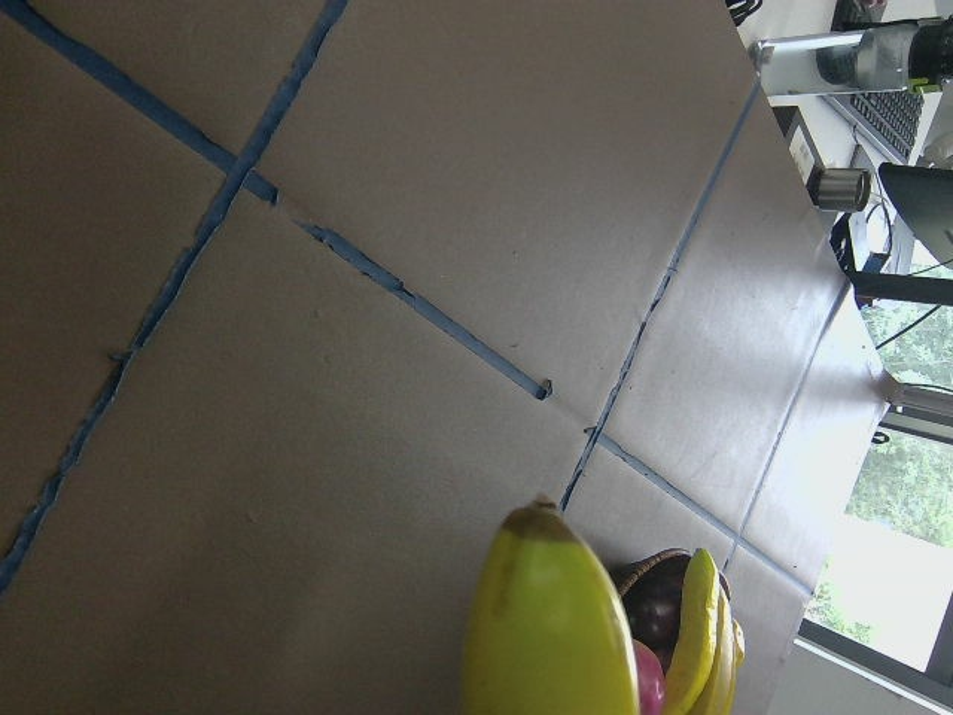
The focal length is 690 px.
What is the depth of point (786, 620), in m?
1.11
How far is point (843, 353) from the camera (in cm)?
103.6
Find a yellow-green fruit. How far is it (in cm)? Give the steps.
Position in the image: (693, 656)
Opposite edges: (680, 631), (717, 637)
Size in pixels = √((717 − 680)² + (637 − 631)²) = 37 px
Actual size ≈ 3.5 cm
Depth = focal length × actual size ÷ size in pixels = 690 × 3.5 ÷ 37 = 65.3 cm
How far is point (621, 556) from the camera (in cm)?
70.6
